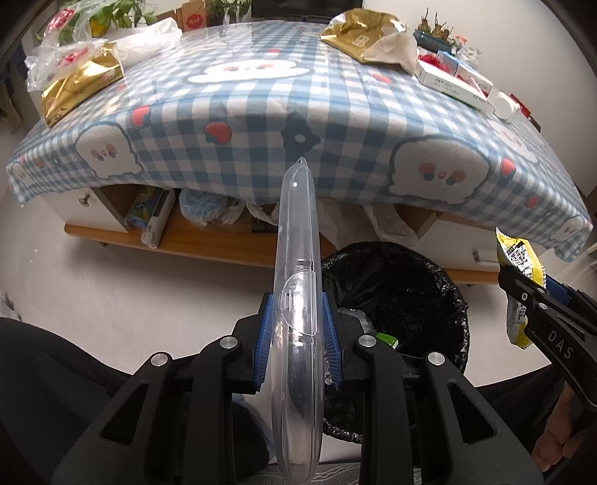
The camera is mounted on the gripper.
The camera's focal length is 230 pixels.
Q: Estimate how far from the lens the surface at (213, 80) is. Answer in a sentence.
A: Measured from the camera, the surface at (213, 80) is 16.0 centimetres away.
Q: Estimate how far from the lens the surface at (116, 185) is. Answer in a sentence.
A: Measured from the camera, the surface at (116, 185) is 34.2 centimetres away.
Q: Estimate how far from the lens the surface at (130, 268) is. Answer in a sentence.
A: Measured from the camera, the surface at (130, 268) is 54.7 centimetres away.
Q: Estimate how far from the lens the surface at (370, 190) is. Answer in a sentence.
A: Measured from the camera, the surface at (370, 190) is 20.6 centimetres away.
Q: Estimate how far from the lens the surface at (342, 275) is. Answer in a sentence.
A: Measured from the camera, the surface at (342, 275) is 34.3 centimetres away.
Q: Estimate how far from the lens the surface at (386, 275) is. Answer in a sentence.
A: Measured from the camera, the surface at (386, 275) is 35.7 centimetres away.
